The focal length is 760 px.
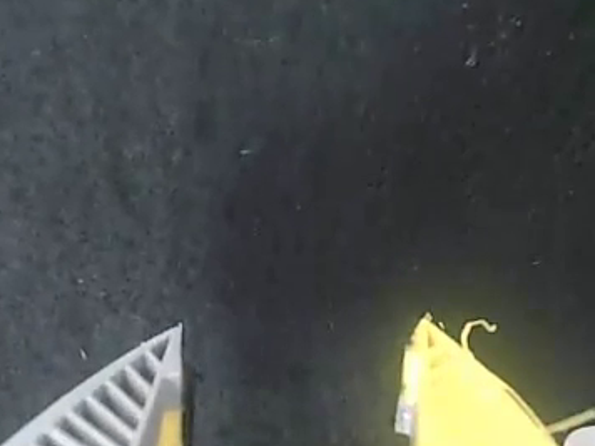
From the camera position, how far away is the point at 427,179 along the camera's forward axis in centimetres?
13.7

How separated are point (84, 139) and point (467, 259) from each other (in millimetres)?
72

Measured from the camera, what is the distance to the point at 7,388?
0.460ft

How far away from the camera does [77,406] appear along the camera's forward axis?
0.103 meters

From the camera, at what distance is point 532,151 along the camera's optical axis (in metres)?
0.137

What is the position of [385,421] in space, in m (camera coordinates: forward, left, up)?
(0.143, -0.017, -0.037)

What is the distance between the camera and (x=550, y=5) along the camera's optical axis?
133 mm

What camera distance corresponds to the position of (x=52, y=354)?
13.9 centimetres

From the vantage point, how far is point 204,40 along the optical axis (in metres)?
0.133

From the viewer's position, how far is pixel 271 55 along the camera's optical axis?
0.437 ft

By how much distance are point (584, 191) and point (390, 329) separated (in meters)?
0.042

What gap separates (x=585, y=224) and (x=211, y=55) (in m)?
0.073

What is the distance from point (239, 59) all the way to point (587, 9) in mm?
60

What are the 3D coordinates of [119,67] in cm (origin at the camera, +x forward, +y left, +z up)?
(13.3, 3.1, 2.7)

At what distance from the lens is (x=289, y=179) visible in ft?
0.447

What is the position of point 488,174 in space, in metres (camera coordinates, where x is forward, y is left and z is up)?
(0.137, -0.034, 0.009)

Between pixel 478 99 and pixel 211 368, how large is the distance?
0.224 ft
